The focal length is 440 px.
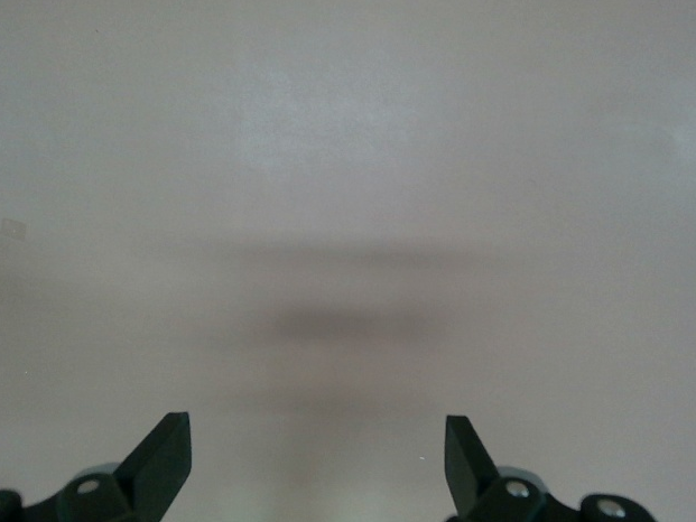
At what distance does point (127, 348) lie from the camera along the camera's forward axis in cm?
57.1

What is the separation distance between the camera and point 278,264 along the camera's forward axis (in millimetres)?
556

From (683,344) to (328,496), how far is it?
54.4 centimetres

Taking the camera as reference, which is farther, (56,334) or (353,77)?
(56,334)

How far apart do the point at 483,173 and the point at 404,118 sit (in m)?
0.121

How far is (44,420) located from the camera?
23.05 inches

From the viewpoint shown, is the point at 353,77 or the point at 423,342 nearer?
the point at 353,77

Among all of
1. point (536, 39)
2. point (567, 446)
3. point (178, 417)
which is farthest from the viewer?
point (567, 446)

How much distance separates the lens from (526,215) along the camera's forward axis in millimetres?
555

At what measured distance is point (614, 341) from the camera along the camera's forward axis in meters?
0.591

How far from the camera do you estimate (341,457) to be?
2.001ft

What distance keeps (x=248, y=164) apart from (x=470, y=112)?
0.278 m

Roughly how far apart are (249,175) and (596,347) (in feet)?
1.706

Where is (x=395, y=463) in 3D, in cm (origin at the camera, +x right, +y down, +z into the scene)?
(6.7, 29.0, 61.4)

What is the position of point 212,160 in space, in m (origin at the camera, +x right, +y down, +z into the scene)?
(-0.165, -0.122, 0.530)

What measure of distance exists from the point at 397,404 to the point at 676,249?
0.428m

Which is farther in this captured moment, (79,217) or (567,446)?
(567,446)

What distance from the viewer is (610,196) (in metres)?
0.554

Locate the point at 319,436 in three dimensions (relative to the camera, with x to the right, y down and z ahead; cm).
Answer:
(-3.9, 24.6, 60.3)

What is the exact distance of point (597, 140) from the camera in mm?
541

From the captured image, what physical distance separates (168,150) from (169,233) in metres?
0.101

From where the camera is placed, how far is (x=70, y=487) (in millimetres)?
106

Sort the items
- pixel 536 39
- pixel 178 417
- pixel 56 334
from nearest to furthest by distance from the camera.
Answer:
pixel 178 417, pixel 536 39, pixel 56 334
